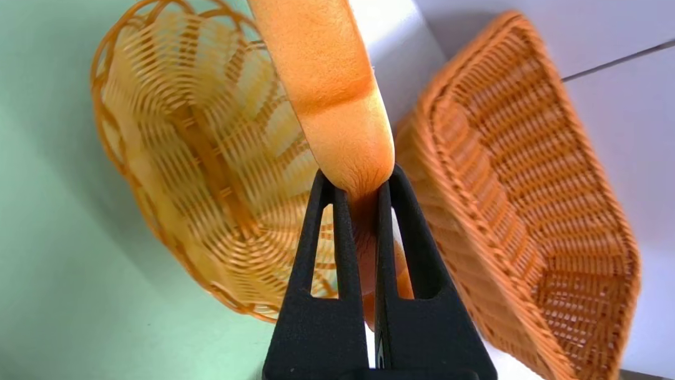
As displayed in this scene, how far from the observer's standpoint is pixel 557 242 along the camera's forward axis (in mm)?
433

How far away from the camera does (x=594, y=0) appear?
12.30 inches

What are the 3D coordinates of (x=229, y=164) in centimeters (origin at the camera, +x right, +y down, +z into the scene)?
(-6.5, -1.6, 24.1)

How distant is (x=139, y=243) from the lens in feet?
0.708

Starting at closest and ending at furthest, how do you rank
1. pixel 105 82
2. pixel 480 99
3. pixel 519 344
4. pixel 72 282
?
pixel 105 82, pixel 72 282, pixel 519 344, pixel 480 99

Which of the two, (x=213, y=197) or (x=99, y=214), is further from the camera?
(x=213, y=197)

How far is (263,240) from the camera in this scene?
247 millimetres

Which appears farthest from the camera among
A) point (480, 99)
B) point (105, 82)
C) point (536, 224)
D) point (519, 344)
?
point (536, 224)

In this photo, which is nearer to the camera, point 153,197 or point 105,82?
point 105,82

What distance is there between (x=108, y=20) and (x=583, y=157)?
0.397m

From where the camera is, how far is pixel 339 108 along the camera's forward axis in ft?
0.325

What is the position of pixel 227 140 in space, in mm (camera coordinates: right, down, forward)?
(-67, -30, 242)

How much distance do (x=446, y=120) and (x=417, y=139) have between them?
0.499 ft

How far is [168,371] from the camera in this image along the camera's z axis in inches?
8.46

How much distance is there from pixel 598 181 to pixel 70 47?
1.416ft

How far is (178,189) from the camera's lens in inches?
8.54

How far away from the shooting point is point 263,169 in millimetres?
252

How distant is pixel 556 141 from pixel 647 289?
8.20 inches

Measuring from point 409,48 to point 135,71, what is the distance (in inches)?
10.26

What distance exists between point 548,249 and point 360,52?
1.376 ft

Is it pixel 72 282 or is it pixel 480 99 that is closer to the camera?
pixel 72 282

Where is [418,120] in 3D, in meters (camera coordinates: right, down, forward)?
(0.049, -0.042, 0.247)

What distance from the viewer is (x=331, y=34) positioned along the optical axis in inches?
3.60
